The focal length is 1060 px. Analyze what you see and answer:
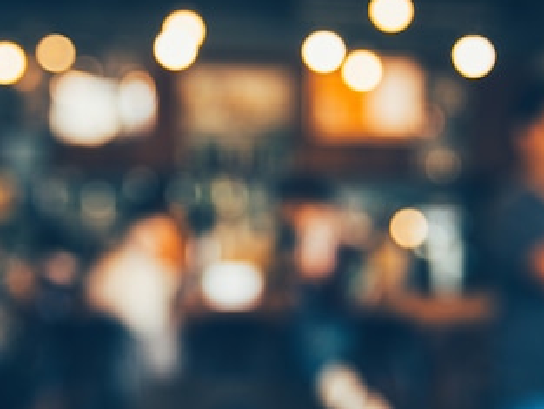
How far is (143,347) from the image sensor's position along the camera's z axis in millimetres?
4949

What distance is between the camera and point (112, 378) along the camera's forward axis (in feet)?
15.9

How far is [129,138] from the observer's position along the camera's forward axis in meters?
7.96

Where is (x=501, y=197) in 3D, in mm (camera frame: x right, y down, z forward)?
(684, -21, 3214)

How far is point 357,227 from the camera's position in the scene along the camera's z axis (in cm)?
866

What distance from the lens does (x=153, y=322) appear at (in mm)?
5038

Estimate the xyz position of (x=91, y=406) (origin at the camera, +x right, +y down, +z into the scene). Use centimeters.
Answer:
(-91, 101, 533)

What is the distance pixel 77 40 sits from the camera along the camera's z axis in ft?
29.6

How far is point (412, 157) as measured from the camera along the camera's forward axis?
8.29m

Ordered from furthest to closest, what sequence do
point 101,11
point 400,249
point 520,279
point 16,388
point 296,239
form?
1. point 101,11
2. point 400,249
3. point 296,239
4. point 16,388
5. point 520,279

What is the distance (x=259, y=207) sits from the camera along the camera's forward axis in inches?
353

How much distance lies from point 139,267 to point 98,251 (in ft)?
12.0

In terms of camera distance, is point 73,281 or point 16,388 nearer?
point 16,388

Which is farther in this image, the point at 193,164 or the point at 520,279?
the point at 193,164

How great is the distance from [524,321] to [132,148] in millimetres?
5194

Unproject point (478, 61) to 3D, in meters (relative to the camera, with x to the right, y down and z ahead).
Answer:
(0.80, -0.55, 4.16)

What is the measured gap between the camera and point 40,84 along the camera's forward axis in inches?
336

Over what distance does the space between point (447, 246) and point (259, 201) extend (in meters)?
1.75

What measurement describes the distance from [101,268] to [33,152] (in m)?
4.25

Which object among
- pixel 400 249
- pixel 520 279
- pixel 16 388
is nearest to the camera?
pixel 520 279

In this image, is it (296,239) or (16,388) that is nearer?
(16,388)

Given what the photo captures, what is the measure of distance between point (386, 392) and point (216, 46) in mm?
4301

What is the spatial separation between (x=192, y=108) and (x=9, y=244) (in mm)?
1904
